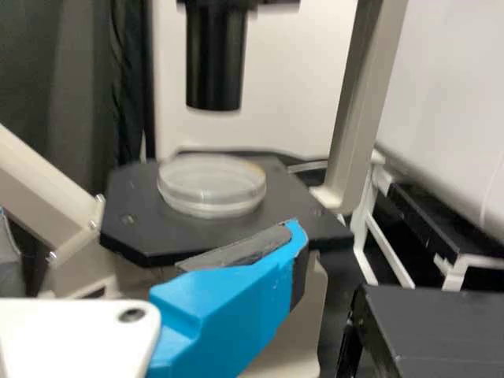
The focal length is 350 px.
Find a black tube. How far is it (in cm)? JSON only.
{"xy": [216, 64], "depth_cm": 26.1}
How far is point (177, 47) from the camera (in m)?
1.080
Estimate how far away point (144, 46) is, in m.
1.052
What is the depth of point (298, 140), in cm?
117.4
